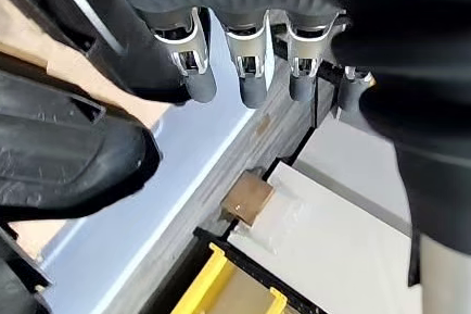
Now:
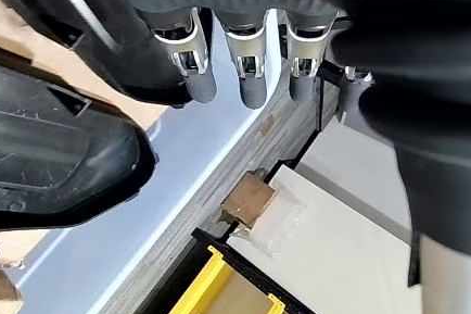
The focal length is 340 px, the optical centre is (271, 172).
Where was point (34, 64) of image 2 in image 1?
[50, 73]
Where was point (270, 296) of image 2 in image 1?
[272, 290]
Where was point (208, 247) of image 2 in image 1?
[210, 244]
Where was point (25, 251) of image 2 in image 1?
[42, 243]
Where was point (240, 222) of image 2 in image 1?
[240, 219]
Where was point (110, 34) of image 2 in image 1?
[116, 39]
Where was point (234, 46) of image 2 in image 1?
[234, 46]
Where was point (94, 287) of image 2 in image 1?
[108, 277]
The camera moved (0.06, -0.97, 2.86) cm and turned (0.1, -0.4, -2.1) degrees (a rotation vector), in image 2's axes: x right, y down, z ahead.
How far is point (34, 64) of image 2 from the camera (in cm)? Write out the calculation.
In image 1: (50, 73)
Lens distortion: small
Without the rotation = (50, 73) rotated by (-0.1, 0.4, 2.1) degrees = (57, 66)
Shift in x = 57 - 34 = 23 px
Pixels from centre = 57 - 271 = -214 px
Depth = (focal length · move right - pixels from centre · move ahead) / shift = (340 · 0.06 - (-214) · 2.86) / 23 = (20.4 - (-612.04)) / 23 = 632.44 / 23 = 27.5 cm
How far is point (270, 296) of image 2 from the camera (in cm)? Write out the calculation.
In image 1: (272, 290)
Lens distortion: small
Without the rotation = (272, 290) rotated by (-0.1, 0.4, 2.1) degrees = (270, 291)
Shift in y = 291 - 296 = -5 px, too small to triangulate
Depth ≈ 135.8 cm
